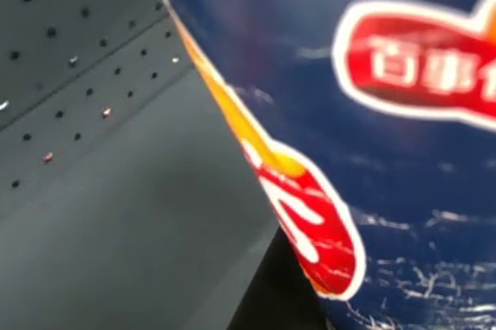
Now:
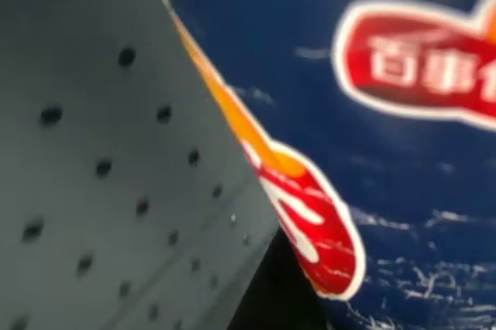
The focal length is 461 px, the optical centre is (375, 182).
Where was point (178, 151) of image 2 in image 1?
[74, 3]
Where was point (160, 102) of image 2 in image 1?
out of view
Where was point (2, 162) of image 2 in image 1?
out of view
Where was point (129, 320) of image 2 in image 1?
[43, 111]
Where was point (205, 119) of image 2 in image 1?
out of view
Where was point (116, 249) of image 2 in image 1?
[35, 54]
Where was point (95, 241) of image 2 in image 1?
[22, 42]
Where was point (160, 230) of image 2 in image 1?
[63, 53]
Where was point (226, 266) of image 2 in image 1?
[113, 104]
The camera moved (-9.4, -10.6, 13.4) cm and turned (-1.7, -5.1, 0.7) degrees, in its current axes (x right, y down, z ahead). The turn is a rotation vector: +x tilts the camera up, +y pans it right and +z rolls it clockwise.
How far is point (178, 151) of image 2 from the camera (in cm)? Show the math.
Same point in image 1: (74, 3)
Lens distortion: small
Corrected for the turn = (74, 3) rotated by (1.7, 5.1, -0.7) degrees = (124, 0)
Parallax in y = 0 − 151 = -151 px
Pixels from centre = 0 − 182 = -182 px
Depth = (focal length × move down − pixels from centre × move ahead) ÷ parallax = (461 × (-10.6) − (-182) × 13.4) ÷ (-151) = (-4886.6 − (-2438.8)) ÷ (-151) = -2447.8 ÷ (-151) = 16.2 cm
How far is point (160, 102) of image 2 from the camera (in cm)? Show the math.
Same point in image 1: out of view, so can't triangulate
Depth ≈ 14.3 cm
